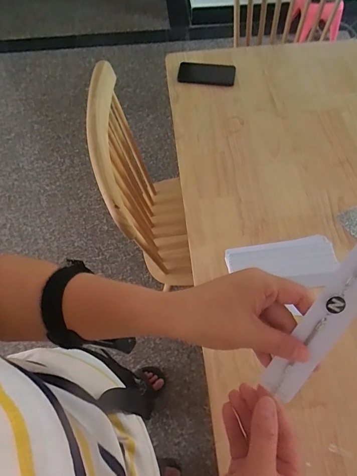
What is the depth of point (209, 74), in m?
0.864
